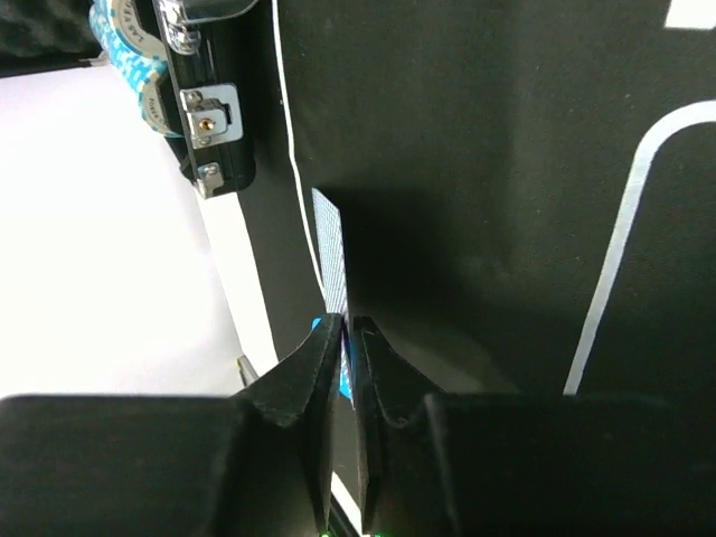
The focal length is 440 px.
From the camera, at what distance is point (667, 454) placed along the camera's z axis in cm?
3.2

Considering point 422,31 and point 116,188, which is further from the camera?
point 116,188

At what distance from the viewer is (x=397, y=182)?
0.463 feet

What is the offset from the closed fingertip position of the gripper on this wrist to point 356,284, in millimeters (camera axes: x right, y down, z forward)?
(3, -11, 46)

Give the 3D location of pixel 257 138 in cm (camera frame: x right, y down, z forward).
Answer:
(-5.3, -6.9, 23.6)

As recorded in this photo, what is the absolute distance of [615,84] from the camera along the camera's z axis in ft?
0.244

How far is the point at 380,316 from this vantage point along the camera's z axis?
7.39 inches

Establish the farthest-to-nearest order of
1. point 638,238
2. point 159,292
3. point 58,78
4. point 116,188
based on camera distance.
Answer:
point 159,292 → point 116,188 → point 58,78 → point 638,238

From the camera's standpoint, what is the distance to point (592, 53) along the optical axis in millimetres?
75

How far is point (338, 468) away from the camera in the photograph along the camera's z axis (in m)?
0.376

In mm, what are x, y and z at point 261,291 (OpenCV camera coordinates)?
(-80, 21, 372)

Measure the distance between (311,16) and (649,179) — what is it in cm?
12.0

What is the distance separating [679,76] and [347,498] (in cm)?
40.5

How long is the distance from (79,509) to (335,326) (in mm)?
98

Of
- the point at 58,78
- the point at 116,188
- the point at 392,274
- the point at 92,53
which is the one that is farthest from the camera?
the point at 116,188

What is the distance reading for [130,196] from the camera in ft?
1.587

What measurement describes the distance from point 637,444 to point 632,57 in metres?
0.065

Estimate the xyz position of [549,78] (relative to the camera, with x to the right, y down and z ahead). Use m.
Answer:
(0.037, -0.036, 0.084)

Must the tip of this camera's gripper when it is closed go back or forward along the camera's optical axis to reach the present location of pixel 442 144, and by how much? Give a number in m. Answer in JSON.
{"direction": "back", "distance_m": 0.033}

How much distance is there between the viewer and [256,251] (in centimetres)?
33.3

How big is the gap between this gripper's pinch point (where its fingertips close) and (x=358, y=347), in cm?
3.7

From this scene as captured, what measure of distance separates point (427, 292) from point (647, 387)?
0.234 feet

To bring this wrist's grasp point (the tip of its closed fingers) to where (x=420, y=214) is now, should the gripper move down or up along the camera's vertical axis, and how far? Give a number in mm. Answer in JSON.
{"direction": "up", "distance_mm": 35}

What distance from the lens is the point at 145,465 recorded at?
0.101ft

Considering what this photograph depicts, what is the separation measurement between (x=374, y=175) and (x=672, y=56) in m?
0.095

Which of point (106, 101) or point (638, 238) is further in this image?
point (106, 101)

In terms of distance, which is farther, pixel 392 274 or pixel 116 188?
pixel 116 188
